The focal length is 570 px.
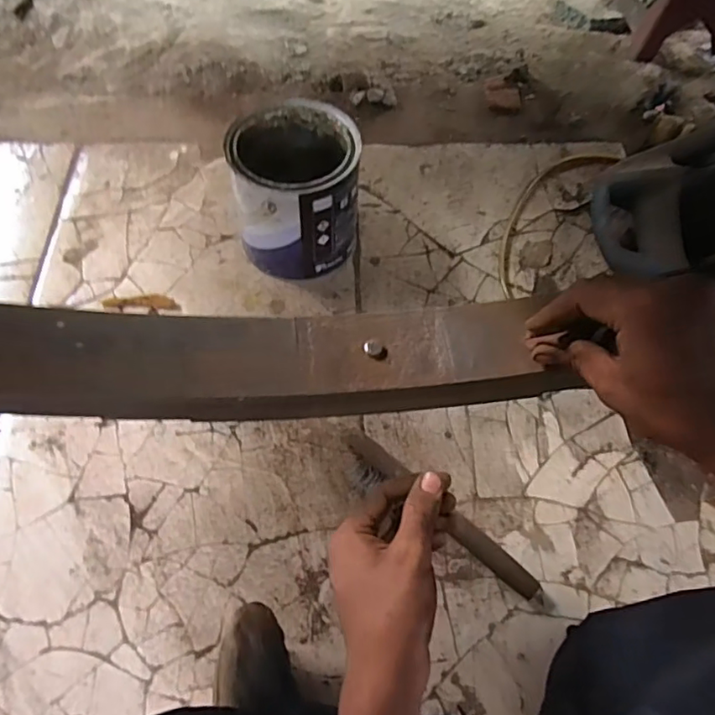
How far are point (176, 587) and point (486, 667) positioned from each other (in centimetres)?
29.4

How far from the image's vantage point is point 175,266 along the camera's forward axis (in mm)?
709

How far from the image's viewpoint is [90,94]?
83.2cm

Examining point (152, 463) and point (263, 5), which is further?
point (263, 5)

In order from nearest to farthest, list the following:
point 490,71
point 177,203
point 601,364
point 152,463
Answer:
point 601,364 → point 152,463 → point 177,203 → point 490,71

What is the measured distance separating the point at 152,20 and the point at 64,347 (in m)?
0.786

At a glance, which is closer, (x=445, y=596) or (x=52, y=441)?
(x=445, y=596)

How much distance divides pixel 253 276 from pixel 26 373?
1.320 ft

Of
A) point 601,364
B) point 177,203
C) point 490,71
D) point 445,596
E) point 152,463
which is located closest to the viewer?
point 601,364

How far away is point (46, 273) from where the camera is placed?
694mm

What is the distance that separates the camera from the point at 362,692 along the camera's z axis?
1.015 feet

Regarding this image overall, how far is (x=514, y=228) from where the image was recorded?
0.753 metres

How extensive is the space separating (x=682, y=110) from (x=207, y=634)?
3.056ft

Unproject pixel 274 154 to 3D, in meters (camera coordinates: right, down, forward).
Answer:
(-0.101, -0.247, 0.698)

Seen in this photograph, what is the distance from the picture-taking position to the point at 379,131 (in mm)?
854

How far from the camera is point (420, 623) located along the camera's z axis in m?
0.330

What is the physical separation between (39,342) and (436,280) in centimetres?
49.0

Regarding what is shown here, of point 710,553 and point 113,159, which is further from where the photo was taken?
point 113,159

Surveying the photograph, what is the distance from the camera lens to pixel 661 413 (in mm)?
310

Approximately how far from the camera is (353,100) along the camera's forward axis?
861mm

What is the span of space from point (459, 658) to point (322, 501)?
0.191 m

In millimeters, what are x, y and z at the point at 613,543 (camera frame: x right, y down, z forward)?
(259, 188, 577)

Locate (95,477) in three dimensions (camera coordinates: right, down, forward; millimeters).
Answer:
(-268, 122, 584)
